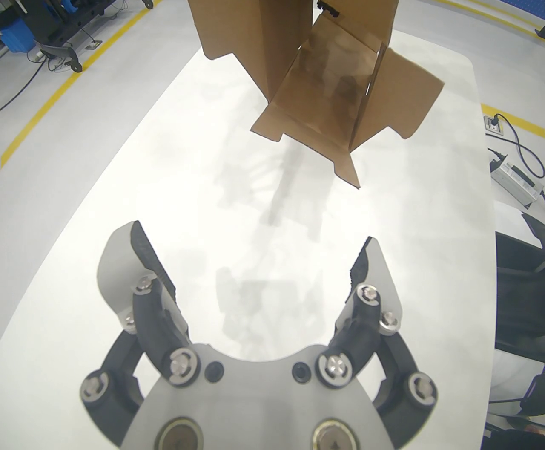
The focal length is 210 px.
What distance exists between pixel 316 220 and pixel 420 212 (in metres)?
0.156

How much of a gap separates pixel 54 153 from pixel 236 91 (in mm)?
1416

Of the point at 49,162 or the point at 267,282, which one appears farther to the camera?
the point at 49,162

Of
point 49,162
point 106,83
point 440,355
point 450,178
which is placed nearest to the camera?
point 440,355

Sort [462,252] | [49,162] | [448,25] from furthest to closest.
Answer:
1. [448,25]
2. [49,162]
3. [462,252]

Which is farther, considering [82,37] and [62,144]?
[82,37]

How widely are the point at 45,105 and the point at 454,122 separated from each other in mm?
2210

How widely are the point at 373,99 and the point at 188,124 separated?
1.009 feet

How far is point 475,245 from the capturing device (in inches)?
10.69

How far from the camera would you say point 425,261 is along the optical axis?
0.264 metres

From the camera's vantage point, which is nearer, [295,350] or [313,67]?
[313,67]

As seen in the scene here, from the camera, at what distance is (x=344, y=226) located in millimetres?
281

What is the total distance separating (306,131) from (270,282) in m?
0.173

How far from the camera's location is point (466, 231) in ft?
0.917

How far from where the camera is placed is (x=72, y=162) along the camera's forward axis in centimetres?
109.7

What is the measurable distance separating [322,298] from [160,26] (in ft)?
7.741

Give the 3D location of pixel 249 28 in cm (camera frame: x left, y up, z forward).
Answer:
(0.6, 11.6, 11.2)

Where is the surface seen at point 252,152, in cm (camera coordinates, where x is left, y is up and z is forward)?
(1.2, 12.0, 32.3)

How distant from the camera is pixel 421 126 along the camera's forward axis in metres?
0.349

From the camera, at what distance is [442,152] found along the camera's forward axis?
33.0 centimetres

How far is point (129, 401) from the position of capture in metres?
0.060

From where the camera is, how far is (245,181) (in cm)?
30.4

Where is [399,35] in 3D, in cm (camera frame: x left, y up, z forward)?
(-33.7, 46.6, 44.8)
